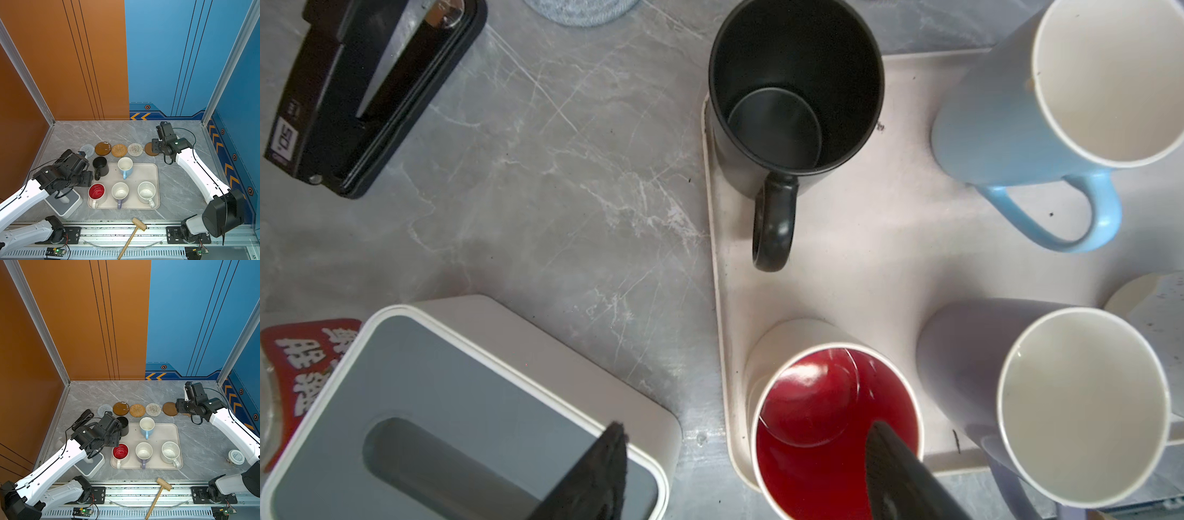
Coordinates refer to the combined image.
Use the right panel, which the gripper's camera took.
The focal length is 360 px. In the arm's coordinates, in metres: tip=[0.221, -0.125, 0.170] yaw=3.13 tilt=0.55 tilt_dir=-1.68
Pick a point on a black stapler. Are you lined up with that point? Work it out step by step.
Black stapler: at (367, 63)
Going straight down, the gripper lands at: (731, 337)
Error right in the picture: about -0.214 m
Error up in the picture: about 0.159 m
Picture right, in the arm's axes = (cos(yaw), sin(yaw)) = (cos(3.13), sin(3.13)) = (-1.000, 0.012)
Picture up, in the arm's axes = (-sin(yaw), cos(yaw)) = (-0.012, -1.000)
Move = error right * picture right + error up * picture up = -0.214 * (-1.000, 0.012) + 0.159 * (-0.012, -1.000) = (0.212, -0.162) m
New position = tip + move = (0.221, -0.125) + (0.212, -0.162) = (0.433, -0.287) m
Distance to move = sqrt(0.212^2 + (-0.162)^2) = 0.267 m
Lined up (within 0.02 m)? 0.267 >= 0.02, so no
